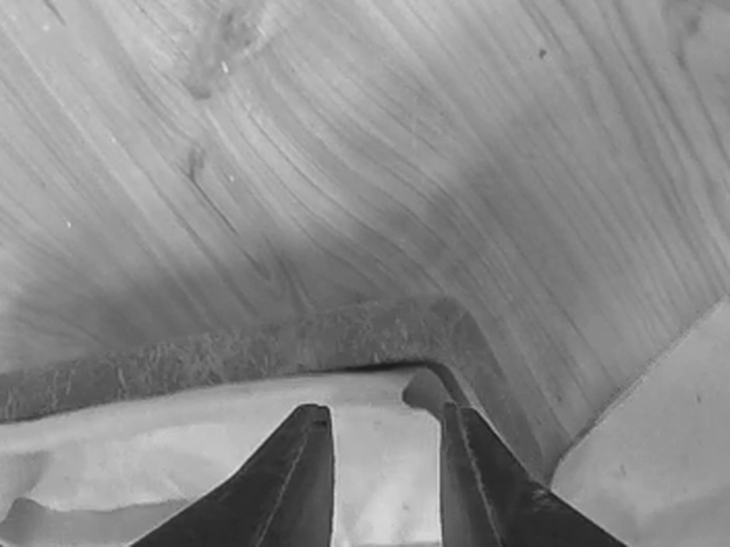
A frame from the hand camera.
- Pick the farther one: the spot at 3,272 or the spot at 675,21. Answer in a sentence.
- In terms of distance to the camera, between the spot at 3,272 and the spot at 675,21 the larger belongs to the spot at 3,272.
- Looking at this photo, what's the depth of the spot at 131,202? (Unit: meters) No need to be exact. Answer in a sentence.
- From the lens, the spot at 131,202 is about 0.25 m away.
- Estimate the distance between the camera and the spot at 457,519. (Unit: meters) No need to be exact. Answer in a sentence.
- From the lens, the spot at 457,519 is about 0.11 m away.
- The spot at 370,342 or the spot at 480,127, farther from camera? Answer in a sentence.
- Between the spot at 480,127 and the spot at 370,342, the one that lies farther from the camera is the spot at 480,127.
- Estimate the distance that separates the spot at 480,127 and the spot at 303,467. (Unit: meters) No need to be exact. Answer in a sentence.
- The 3D distance between the spot at 480,127 and the spot at 303,467 comes to 0.12 m.
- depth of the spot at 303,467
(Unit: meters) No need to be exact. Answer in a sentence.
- Relative to the camera, the spot at 303,467 sits at a depth of 0.11 m.
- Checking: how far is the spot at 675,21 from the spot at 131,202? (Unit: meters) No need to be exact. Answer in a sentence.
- As the crow flies, the spot at 675,21 to the spot at 131,202 is 0.15 m.
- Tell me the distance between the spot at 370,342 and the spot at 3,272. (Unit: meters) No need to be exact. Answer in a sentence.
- Measured in 3D, the distance from the spot at 370,342 to the spot at 3,272 is 0.15 m.
